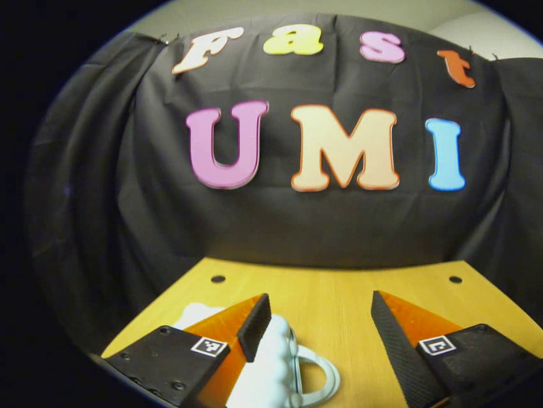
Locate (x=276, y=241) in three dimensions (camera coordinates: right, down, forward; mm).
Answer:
(15, 153, 717)

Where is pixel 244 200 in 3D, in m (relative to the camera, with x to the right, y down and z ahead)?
(-0.095, -0.014, 0.694)

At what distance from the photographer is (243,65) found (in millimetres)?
587

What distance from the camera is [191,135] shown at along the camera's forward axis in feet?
2.190

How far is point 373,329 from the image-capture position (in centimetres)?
32.9

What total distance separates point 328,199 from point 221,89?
592 mm

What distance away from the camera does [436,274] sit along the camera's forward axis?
0.468 metres

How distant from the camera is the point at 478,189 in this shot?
49.1 centimetres

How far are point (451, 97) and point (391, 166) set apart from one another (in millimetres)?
466

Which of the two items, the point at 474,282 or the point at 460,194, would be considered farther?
the point at 460,194

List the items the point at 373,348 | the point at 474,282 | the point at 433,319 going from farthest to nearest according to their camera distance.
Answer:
the point at 474,282 → the point at 373,348 → the point at 433,319

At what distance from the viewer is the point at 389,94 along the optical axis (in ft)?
1.712

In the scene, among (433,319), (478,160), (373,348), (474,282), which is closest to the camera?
(433,319)

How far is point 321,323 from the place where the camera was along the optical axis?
384 millimetres

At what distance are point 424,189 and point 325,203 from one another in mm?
363

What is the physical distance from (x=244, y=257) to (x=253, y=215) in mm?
207

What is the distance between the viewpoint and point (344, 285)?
1.705ft

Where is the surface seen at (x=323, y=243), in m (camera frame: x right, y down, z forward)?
(0.177, 0.159, 0.684)

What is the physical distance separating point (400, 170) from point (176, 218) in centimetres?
87.9

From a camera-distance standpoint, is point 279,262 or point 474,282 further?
point 279,262

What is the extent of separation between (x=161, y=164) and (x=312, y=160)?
1.954ft

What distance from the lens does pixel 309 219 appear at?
26.31 inches
